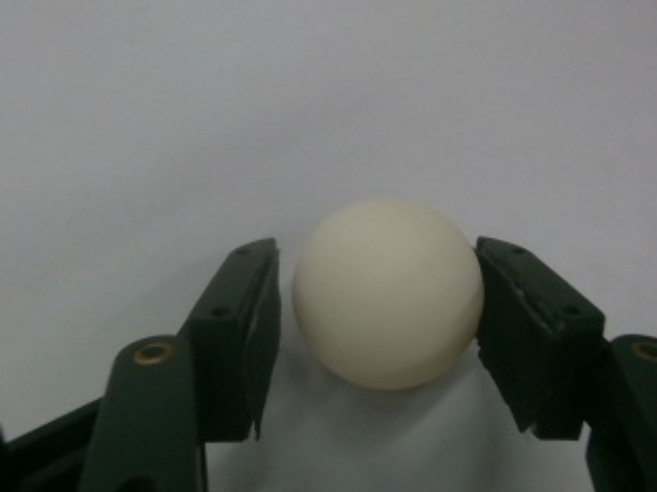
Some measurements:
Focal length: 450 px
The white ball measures 0.033 meters across.
